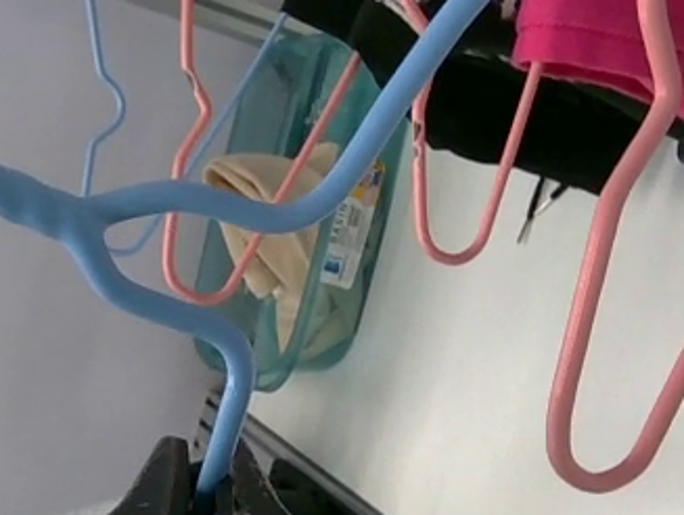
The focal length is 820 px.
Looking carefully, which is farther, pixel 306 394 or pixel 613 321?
pixel 306 394

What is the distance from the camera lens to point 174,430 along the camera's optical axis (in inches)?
41.19

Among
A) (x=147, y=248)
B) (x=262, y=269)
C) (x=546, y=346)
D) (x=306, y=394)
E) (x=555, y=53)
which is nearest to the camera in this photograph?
(x=555, y=53)

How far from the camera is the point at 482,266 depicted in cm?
70.7

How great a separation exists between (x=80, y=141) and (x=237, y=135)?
18.2cm

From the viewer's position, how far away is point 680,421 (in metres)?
0.534

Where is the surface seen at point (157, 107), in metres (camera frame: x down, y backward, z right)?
(-0.172, -0.943, -0.213)

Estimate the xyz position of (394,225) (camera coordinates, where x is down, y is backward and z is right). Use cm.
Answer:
(-3.0, -81.9, 4.9)

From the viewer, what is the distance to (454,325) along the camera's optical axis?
0.719 m

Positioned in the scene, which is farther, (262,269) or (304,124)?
(304,124)

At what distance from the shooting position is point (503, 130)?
47.6cm

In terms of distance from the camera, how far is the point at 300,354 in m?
0.782

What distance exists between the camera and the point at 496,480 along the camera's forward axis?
641 mm

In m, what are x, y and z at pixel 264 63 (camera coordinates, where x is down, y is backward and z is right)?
(-0.223, -0.970, -0.092)

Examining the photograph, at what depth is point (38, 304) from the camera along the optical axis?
91.7cm

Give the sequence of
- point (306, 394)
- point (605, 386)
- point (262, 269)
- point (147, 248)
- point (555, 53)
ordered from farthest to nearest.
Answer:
1. point (147, 248)
2. point (306, 394)
3. point (262, 269)
4. point (605, 386)
5. point (555, 53)

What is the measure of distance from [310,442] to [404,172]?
292 mm

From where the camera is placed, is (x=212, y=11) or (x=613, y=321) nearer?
(x=613, y=321)

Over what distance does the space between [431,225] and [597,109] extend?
298mm

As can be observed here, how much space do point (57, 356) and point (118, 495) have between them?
21.0 cm

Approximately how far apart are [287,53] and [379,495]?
50.9cm

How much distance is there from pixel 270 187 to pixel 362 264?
0.120 metres

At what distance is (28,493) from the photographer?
0.946 m
